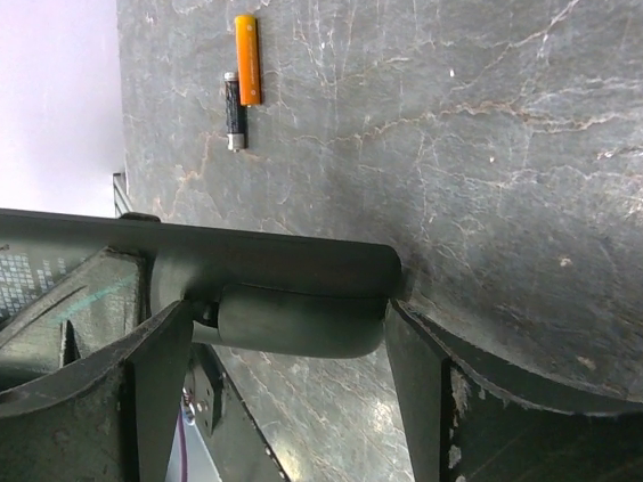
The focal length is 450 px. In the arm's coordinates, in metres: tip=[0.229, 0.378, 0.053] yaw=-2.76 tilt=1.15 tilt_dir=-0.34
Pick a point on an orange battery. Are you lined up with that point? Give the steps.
Orange battery: pixel (245, 23)
Going straight down, the gripper lands at: (286, 309)
Error right in the image: about -0.094 m
Error up in the image: about 0.113 m
Image right, in the arm's axes = (cos(yaw), sin(yaw)) = (cos(-2.76), sin(-2.76)) = (-0.928, -0.372)
Image up, in the arm's axes = (-sin(yaw), cos(yaw)) = (0.372, -0.928)
Move = error right * image right + error up * image up = -0.094 * (-0.928, -0.372) + 0.113 * (0.372, -0.928) = (0.129, -0.070) m
Target = tip + move = (0.229, 0.378) + (0.129, -0.070) = (0.358, 0.308) m
Length of the move = sqrt(0.129^2 + (-0.070)^2) = 0.147 m
Lined up (within 0.02 m)? 0.147 >= 0.02, so no
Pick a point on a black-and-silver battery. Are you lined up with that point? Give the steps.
Black-and-silver battery: pixel (235, 111)
Going straight down, the gripper lands at: (286, 309)
Error right in the image: about -0.115 m
Error up in the image: about 0.073 m
Image right, in the arm's axes = (cos(yaw), sin(yaw)) = (cos(-2.76), sin(-2.76)) = (-0.928, -0.372)
Image up, in the arm's axes = (-sin(yaw), cos(yaw)) = (0.372, -0.928)
Move = error right * image right + error up * image up = -0.115 * (-0.928, -0.372) + 0.073 * (0.372, -0.928) = (0.134, -0.025) m
Target = tip + move = (0.229, 0.378) + (0.134, -0.025) = (0.363, 0.353) m
Length of the move = sqrt(0.134^2 + (-0.025)^2) = 0.136 m
Lined up (within 0.02 m)? 0.136 >= 0.02, so no
